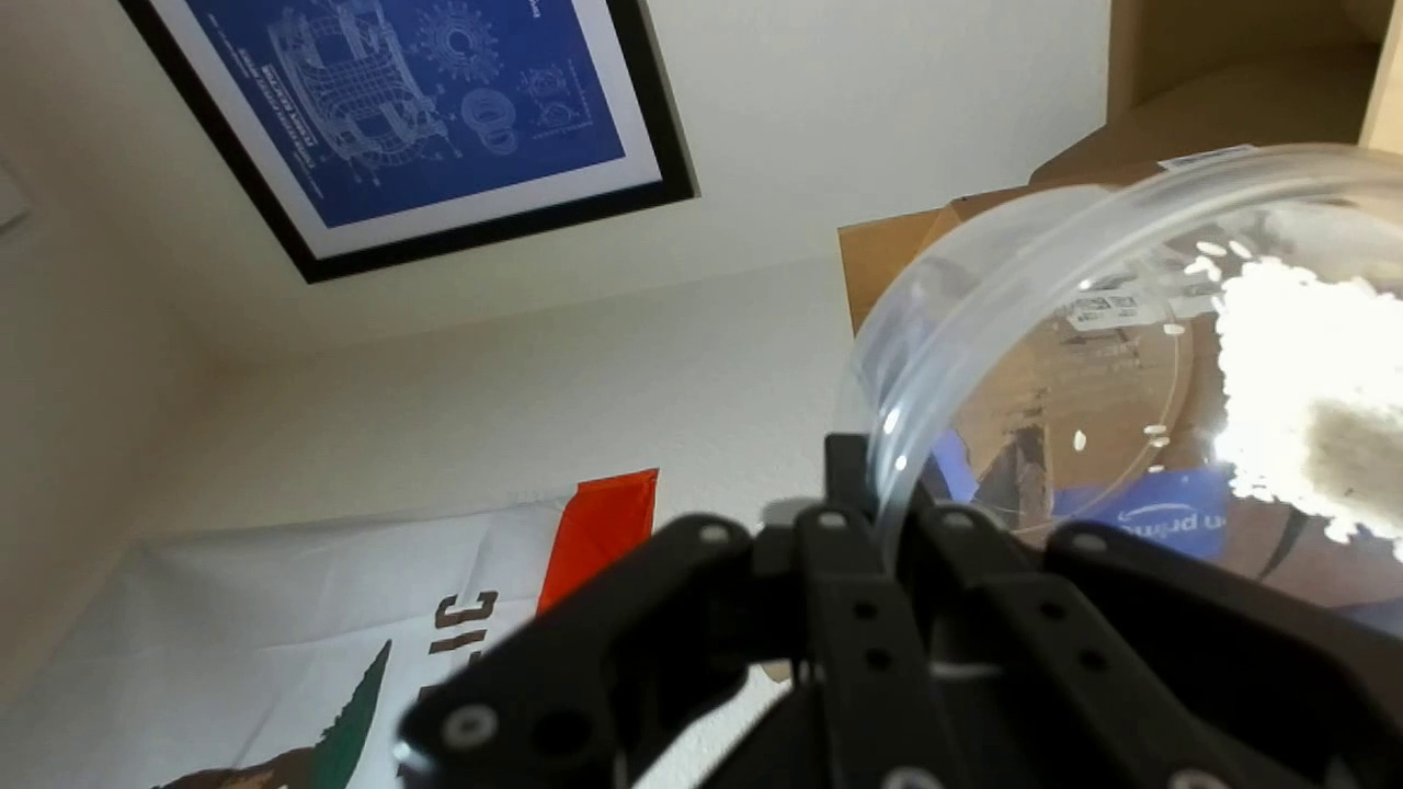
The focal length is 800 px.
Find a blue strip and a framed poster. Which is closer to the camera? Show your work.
Blue strip: pixel (1145, 518), depth ~ 19.8 cm
Framed poster: pixel (438, 104), depth ~ 129.9 cm
Depths: 19.8 < 129.9
Closer: blue strip
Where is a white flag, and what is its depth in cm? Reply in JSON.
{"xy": [297, 614], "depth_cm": 105.3}
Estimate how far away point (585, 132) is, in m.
1.32
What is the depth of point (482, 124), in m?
1.31
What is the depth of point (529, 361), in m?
1.38
